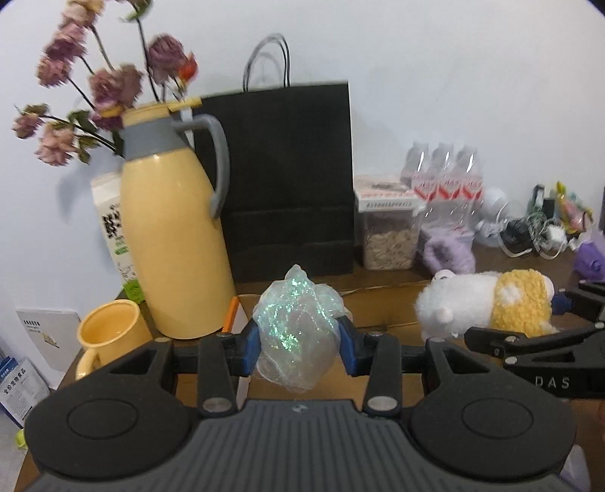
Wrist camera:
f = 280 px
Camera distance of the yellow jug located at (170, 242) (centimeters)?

I'd estimate 31.7 cm.

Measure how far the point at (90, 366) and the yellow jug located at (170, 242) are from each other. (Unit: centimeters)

I'd say 18.3 cm.

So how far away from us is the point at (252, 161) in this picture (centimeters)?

Approximately 43.9 cm.

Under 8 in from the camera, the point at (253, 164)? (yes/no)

no

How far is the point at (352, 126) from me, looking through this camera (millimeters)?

The depth is 517 mm.

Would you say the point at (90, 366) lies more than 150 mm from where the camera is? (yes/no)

yes

